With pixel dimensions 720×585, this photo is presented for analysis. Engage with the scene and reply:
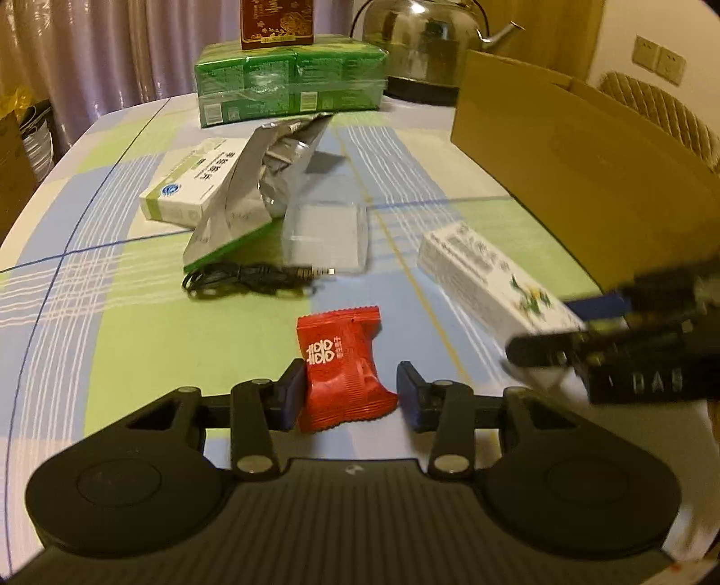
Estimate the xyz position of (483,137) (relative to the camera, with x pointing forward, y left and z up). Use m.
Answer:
(0.335, -0.145, 0.173)

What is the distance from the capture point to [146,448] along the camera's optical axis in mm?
57

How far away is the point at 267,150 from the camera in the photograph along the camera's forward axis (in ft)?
0.734

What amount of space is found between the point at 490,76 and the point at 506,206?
0.146 meters

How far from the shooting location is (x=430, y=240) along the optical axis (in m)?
0.216

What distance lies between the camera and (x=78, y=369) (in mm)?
154

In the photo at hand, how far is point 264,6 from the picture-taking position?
0.326 m

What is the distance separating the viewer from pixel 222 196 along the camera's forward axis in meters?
0.221

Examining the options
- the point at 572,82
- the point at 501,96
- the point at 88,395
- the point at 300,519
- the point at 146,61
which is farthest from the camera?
the point at 146,61

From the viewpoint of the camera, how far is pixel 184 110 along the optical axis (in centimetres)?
44.3

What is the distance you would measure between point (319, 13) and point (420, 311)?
141.5 cm

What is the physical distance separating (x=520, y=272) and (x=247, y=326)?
6.84 inches

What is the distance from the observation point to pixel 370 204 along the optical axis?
283 mm

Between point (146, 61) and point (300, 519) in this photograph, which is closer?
point (300, 519)

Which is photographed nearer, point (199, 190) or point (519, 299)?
point (519, 299)

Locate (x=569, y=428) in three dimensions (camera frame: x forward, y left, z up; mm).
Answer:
(68, -55, -36)

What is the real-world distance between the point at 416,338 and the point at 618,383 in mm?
120

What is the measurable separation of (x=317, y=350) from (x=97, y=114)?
4.987 ft

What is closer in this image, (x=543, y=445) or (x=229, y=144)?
(x=543, y=445)

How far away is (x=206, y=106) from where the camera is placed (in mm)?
365

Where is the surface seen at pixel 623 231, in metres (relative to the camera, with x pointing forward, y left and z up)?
(0.198, -0.208, 0.045)

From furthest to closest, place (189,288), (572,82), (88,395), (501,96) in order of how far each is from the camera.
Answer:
(572,82), (501,96), (189,288), (88,395)

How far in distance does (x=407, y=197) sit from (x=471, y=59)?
0.661ft
